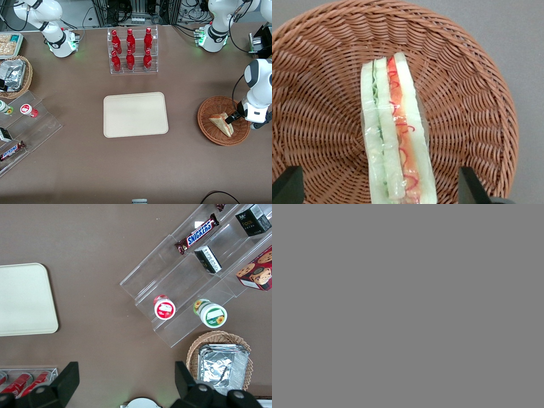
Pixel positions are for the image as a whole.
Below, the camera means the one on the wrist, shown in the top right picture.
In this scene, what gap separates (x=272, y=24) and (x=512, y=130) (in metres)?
0.28

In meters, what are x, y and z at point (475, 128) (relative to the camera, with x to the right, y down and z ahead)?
(0.075, 0.029, 0.300)

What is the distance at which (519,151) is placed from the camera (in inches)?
12.98

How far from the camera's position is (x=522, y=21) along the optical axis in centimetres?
30.4

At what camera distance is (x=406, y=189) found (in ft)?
0.64

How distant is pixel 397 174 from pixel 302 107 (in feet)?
0.51

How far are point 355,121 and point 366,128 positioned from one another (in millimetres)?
69

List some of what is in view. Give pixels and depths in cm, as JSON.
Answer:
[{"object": "sandwich", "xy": [394, 137], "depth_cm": 21.6}, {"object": "reddish-brown wicker basket", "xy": [286, 97], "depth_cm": 29.5}]

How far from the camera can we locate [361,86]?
250mm

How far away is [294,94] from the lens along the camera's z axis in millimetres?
293

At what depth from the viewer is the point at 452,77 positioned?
29.2 centimetres

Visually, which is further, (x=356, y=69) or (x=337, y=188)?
(x=337, y=188)

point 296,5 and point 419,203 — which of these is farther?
point 296,5

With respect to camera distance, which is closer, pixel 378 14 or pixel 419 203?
pixel 419 203

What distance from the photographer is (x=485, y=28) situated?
303mm

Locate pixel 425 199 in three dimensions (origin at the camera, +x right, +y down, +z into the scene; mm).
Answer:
(13, 70, 194)

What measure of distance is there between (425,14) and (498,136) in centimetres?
14.2

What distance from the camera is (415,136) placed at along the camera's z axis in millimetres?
216
